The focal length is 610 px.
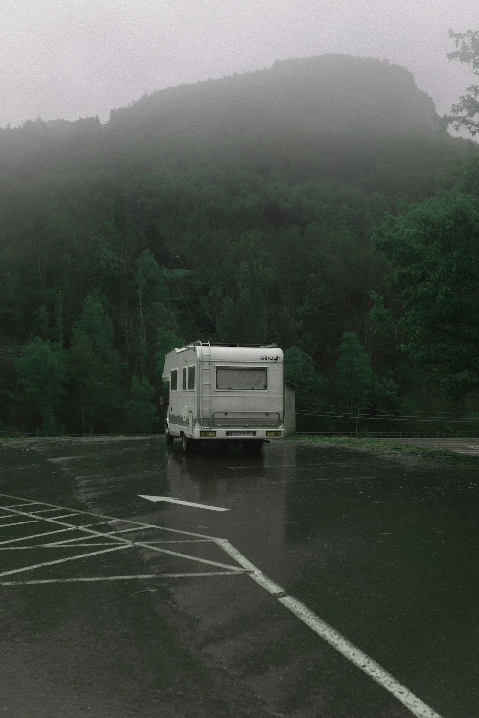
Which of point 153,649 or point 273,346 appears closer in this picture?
point 153,649

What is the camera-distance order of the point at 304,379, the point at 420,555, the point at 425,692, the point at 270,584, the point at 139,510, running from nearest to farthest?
the point at 425,692, the point at 270,584, the point at 420,555, the point at 139,510, the point at 304,379

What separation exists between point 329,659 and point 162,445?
56.5 ft

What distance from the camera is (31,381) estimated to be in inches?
2853

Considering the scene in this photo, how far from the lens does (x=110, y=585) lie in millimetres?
5076

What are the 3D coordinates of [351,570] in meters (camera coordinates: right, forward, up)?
(1.01, 5.51, -1.91)

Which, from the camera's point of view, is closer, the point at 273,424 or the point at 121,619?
the point at 121,619

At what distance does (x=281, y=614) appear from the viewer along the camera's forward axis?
14.3ft

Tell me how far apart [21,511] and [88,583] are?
12.6 ft

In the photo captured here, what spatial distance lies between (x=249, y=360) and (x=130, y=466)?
3987 millimetres

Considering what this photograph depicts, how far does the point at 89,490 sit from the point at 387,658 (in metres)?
7.53

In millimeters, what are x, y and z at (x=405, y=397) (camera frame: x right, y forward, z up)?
(20958, 77028, -4823)

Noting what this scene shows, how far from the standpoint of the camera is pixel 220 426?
1513 cm

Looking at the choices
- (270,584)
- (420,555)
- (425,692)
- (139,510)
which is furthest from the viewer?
(139,510)

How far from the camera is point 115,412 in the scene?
76.3 m

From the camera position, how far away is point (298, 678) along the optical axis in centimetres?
338

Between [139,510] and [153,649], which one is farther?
[139,510]

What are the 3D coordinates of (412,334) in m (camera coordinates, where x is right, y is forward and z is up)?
(4.94, 17.49, 0.70)

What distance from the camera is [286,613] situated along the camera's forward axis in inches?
173

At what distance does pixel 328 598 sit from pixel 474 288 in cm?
1271

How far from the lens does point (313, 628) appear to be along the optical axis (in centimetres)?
409

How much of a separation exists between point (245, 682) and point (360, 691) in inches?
24.3

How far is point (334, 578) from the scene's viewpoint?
5.24 meters
